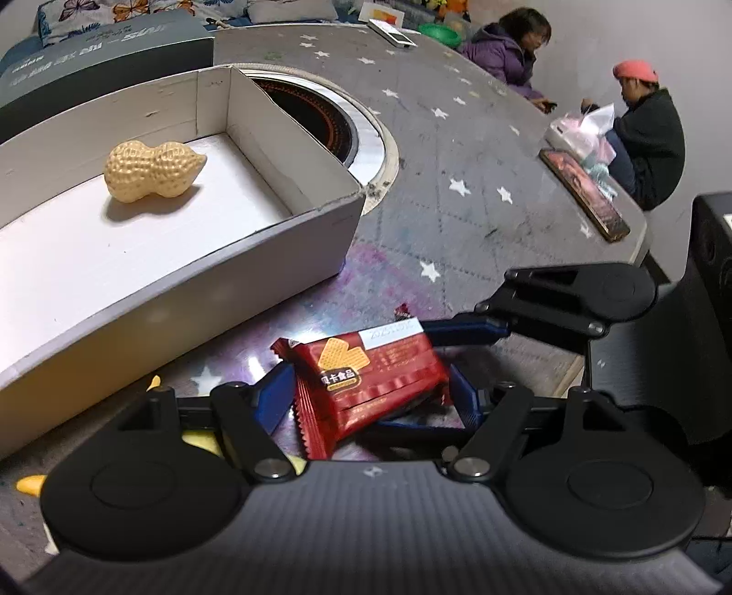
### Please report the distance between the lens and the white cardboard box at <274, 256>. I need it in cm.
It's roughly 14.6 centimeters from the lens.

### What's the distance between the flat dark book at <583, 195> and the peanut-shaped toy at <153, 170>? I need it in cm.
About 47.5 centimeters.

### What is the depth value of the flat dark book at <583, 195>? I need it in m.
Estimated at 0.388 meters.

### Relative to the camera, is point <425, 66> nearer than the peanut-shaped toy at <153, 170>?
no

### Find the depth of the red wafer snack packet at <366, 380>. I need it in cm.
The depth is 13.8 centimeters.

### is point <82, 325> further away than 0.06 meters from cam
yes

